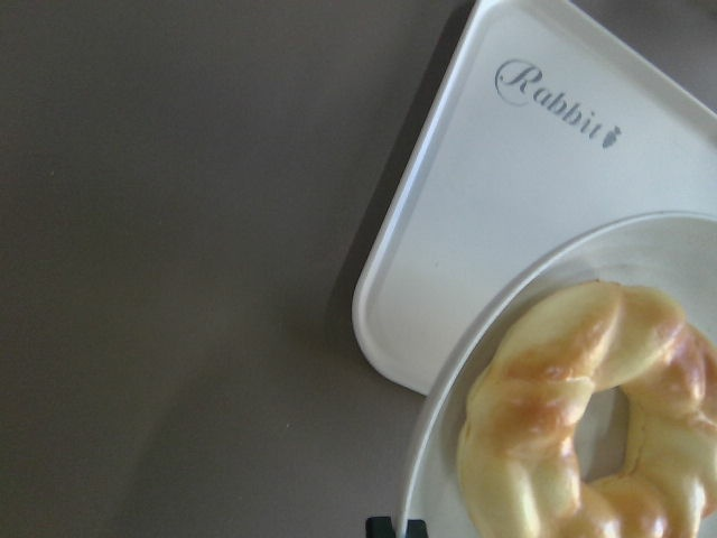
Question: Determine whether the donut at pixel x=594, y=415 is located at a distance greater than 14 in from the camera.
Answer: no

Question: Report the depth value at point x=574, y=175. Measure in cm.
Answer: Close to 30.9 cm.

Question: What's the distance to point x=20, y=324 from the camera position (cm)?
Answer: About 21.6 cm from the camera.

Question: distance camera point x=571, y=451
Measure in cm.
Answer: The depth is 16.0 cm.

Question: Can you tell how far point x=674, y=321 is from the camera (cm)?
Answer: 17.0 cm or so.

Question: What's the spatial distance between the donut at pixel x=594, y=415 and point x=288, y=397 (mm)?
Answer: About 136 mm.

